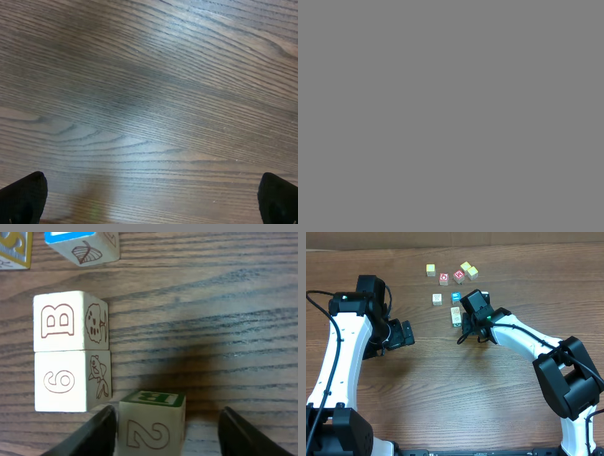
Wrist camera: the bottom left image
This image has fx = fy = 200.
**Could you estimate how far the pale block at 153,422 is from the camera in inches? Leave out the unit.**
3.3

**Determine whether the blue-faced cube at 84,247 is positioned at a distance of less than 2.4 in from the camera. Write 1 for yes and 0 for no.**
0

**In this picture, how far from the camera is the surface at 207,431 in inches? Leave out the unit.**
4.4

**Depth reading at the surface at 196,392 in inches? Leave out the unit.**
4.5

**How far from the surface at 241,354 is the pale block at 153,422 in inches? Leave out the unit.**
2.5

